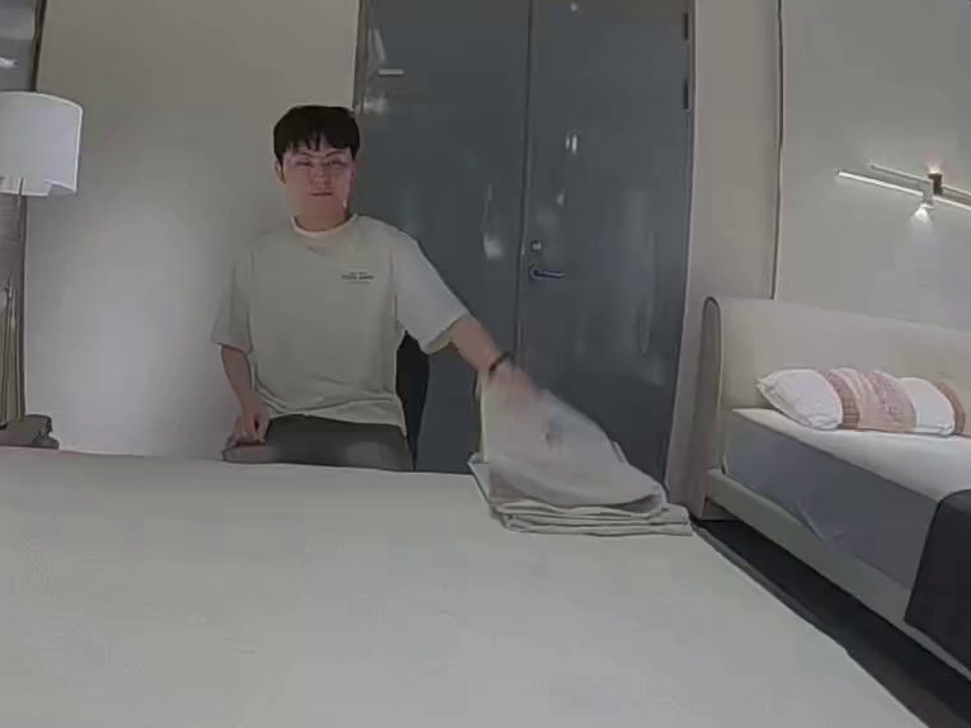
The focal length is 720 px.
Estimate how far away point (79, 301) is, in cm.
272.5
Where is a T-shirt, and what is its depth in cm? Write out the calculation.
Location: (324, 306)
Edge pixels: (278, 413), (387, 224)
Span in pixels = √((387 − 278)² + (413 − 224)²) = 218 px
Actual span ≈ 51.9 cm
Depth = focal length × actual span / span in pixels = 720 × 51.9 / 218 = 171.4 cm
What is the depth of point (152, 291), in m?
2.744
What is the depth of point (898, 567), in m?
1.556
